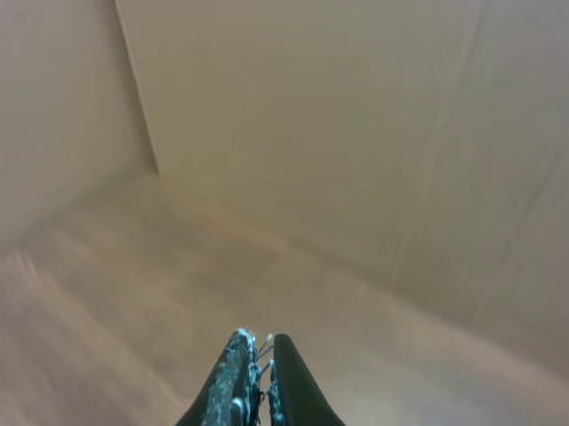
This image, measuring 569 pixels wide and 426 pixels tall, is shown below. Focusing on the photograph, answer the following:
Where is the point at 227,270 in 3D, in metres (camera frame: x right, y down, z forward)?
(-0.116, 0.116, 0.775)

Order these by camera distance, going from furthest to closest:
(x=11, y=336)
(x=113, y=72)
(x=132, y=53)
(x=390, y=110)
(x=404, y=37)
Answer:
(x=113, y=72) > (x=132, y=53) > (x=11, y=336) > (x=390, y=110) > (x=404, y=37)

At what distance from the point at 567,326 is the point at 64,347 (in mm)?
809

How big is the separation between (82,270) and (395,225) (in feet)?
2.080

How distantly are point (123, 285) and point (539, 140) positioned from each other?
2.378 ft

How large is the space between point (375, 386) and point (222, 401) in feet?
1.976

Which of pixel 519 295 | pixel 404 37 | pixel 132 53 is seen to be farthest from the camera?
pixel 132 53

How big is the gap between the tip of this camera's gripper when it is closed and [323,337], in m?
0.596

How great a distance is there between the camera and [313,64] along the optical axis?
57.6cm

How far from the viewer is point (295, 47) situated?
22.71 inches

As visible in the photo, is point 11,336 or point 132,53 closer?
point 11,336

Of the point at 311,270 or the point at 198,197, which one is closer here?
the point at 311,270

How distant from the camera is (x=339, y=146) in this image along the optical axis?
24.94 inches

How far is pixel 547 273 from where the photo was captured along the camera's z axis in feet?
1.796

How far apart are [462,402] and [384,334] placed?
5.78 inches

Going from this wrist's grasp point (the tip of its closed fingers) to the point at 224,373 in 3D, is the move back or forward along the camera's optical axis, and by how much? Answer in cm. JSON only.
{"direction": "back", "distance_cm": 2.4}

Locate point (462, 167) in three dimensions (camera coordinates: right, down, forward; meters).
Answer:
(0.242, -0.062, 0.531)

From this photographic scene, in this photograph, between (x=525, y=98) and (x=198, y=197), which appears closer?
(x=525, y=98)

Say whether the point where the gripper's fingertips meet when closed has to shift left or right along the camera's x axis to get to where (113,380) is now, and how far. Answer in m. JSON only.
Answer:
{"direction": "left", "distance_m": 0.275}

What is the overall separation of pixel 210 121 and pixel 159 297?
1.218ft

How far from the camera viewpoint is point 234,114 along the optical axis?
2.435ft

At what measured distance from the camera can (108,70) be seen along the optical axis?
0.898 m

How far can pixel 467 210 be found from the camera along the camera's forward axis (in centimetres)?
56.4

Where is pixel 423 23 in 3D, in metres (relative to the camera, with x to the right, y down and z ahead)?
(0.164, -0.224, 0.456)

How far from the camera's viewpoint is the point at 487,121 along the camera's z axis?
1.570ft

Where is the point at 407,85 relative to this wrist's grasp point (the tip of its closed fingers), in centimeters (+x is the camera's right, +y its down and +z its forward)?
(16.5, -20.2, 41.7)

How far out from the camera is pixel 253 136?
0.745m
